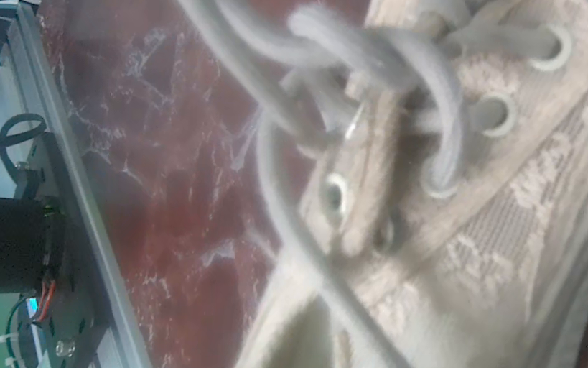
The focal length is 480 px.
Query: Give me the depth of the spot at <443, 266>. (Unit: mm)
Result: 94
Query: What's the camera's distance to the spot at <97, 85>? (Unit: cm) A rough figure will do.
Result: 42
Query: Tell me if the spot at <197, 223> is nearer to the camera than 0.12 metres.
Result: nope
